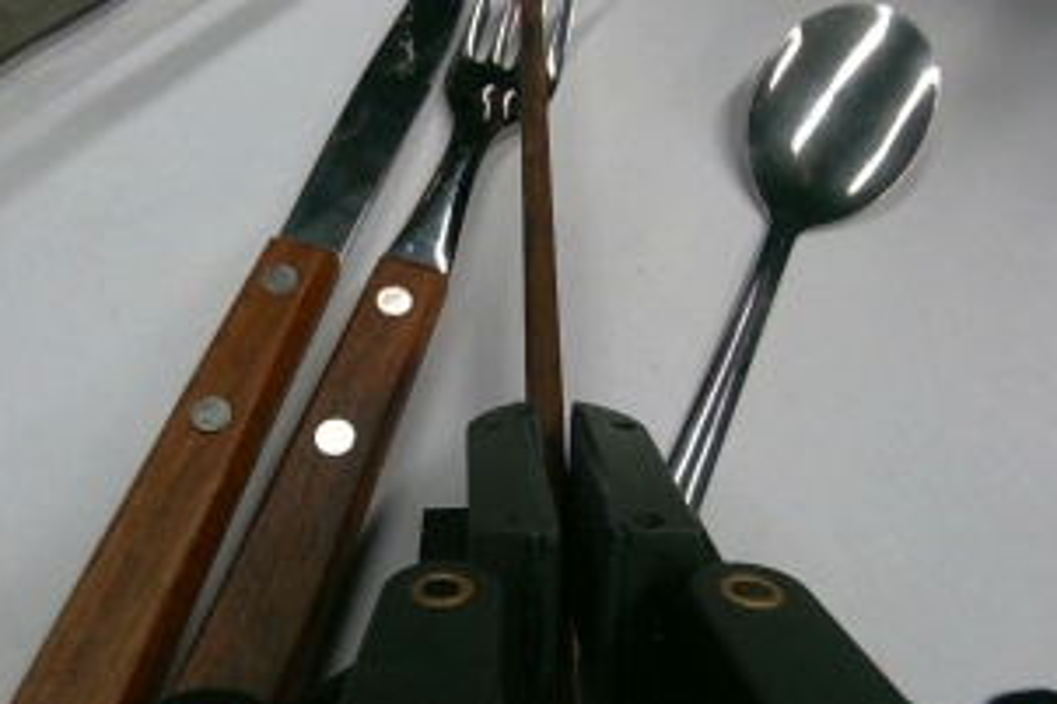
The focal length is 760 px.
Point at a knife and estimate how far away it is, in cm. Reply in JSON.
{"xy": [103, 656], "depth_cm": 9.6}
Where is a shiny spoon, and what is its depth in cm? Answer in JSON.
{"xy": [852, 78], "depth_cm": 14.9}
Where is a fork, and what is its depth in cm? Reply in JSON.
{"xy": [257, 639], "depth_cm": 9.9}
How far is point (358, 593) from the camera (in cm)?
11.0
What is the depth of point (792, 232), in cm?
14.7
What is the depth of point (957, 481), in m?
0.12
